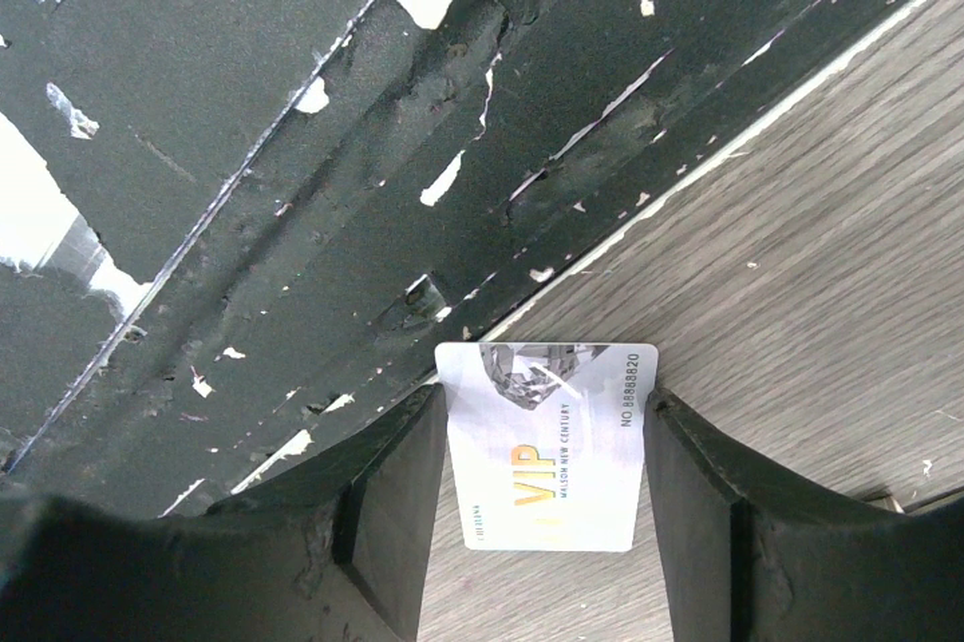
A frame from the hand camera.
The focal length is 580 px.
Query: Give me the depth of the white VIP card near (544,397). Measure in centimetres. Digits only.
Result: 14.9
